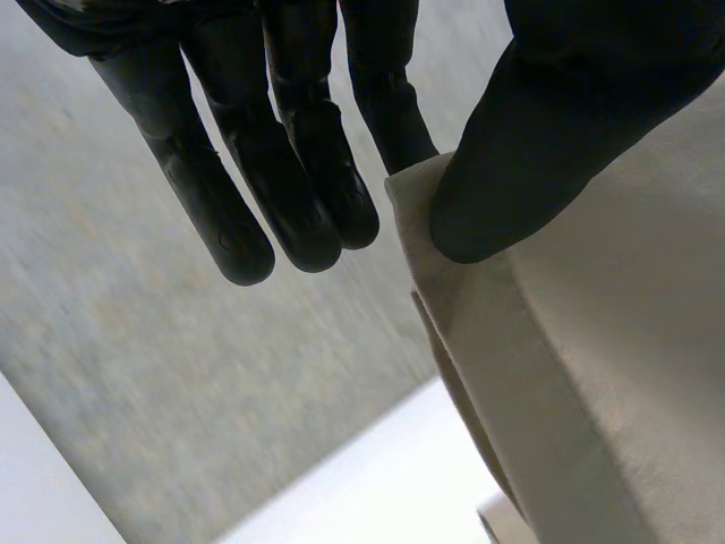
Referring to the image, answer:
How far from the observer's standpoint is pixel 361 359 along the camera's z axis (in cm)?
83.5

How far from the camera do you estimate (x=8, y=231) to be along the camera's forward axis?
2.255 ft

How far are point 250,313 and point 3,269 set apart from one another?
1.253 feet

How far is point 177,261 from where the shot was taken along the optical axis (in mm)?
756

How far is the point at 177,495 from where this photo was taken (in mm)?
748

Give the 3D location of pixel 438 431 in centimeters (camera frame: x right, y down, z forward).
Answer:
(11.9, 24.5, 69.9)

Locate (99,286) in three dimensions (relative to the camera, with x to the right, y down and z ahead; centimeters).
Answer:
(-43.2, 1.7, 72.2)

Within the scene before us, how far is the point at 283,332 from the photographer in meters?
0.80

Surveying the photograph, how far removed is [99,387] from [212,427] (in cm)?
19.4

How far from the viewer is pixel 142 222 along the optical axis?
0.74 m

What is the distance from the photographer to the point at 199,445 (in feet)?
2.49

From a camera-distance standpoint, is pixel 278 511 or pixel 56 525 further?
pixel 278 511

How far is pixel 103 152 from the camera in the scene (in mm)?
726

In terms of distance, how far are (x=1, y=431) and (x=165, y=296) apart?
0.28 metres

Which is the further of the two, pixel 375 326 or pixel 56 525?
pixel 375 326

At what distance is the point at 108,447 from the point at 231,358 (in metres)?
0.24

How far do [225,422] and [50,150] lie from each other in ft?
1.74

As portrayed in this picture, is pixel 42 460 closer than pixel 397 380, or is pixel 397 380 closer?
pixel 42 460

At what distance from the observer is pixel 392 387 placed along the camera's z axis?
2.782 ft

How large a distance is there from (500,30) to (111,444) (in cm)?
108.5

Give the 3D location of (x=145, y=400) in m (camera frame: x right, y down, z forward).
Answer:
(-0.364, 0.209, 0.738)
